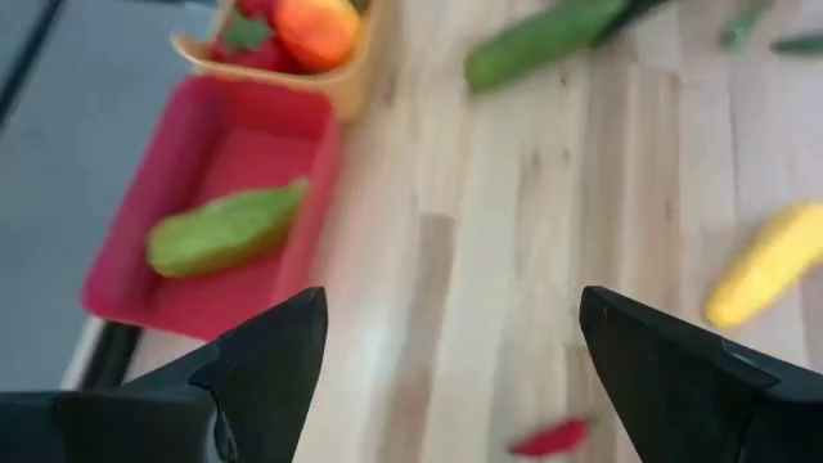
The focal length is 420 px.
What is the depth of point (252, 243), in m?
0.307
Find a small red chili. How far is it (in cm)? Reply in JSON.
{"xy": [558, 437], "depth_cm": 28.0}
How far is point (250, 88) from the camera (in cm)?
31.1
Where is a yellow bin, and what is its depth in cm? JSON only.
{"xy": [343, 84], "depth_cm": 31.1}
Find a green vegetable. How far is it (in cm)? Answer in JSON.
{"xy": [203, 239], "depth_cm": 29.7}
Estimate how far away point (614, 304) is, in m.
0.092
